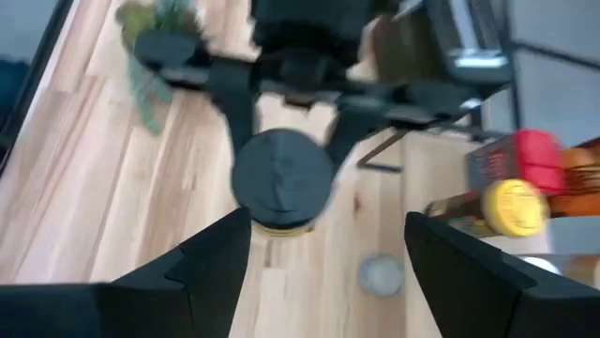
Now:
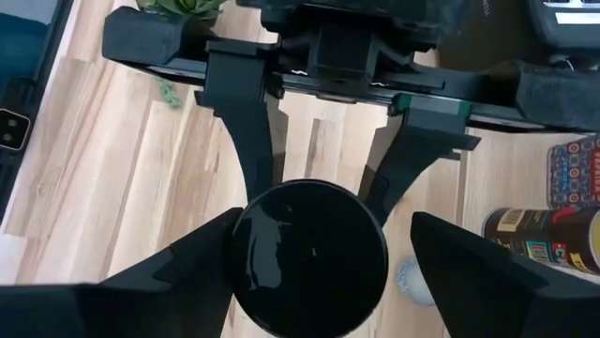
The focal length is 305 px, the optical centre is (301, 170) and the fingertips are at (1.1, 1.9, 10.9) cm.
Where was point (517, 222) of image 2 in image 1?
[444, 207]
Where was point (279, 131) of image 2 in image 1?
[258, 120]
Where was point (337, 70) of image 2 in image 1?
[300, 77]
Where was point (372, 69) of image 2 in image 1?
[322, 77]
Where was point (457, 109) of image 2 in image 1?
[377, 105]
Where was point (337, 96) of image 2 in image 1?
[298, 96]
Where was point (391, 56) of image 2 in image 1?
[334, 69]
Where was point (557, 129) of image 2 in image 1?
[443, 118]
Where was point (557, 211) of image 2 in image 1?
[467, 193]
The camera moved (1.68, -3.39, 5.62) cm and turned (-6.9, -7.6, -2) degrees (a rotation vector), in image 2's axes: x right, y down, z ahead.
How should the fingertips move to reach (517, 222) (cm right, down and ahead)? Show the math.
Match in image 1: (444, 207)
Lens distortion: small
Corrected for the turn = (444, 207) rotated by (6.9, 7.6, 2) degrees = (495, 177)
Disparity in y = 177 - 222 = -45 px
Pixels from centre = 177 - 170 = 7 px
Depth = (focal length * move down - pixels from centre * move ahead) / disparity = (305 * (-3.39) - 7 * 5.62) / (-45) = (-1033.95 - 39.34) / (-45) = -1073.29 / (-45) = 23.9 cm
Right of the camera ≈ 17.2 cm
Down from the camera ≈ 4.1 cm
From the fingertips = (right, down, depth) - fingertips = (17.2, 4.1, 23.9) - (1.1, 1.9, 10.9) = (16.1, 2.2, 13.0) cm
If I closed now, would that point be between the fingertips? no
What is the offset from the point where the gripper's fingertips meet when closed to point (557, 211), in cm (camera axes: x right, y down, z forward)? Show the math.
Match in image 1: (467, 193)
Lens distortion: small
Corrected for the turn = (467, 193) rotated by (6.9, 7.6, 2) degrees = (523, 164)
Disparity in y = 164 - 211 = -47 px
Pixels from centre = 164 - 170 = -6 px
Depth = (focal length * move down - pixels from centre * move ahead) / disparity = (305 * (-3.39) - (-6) * 5.62) / (-47) = (-1033.95 - (-33.72)) / (-47) = -1000.23 / (-47) = 21.3 cm
Right of the camera ≈ 18.1 cm
Down from the camera ≈ 2.9 cm
From the fingertips = (right, down, depth) - fingertips = (18.1, 2.9, 21.3) - (1.1, 1.9, 10.9) = (17.0, 1.0, 10.4) cm
If I closed now, would that point be between the fingertips? no
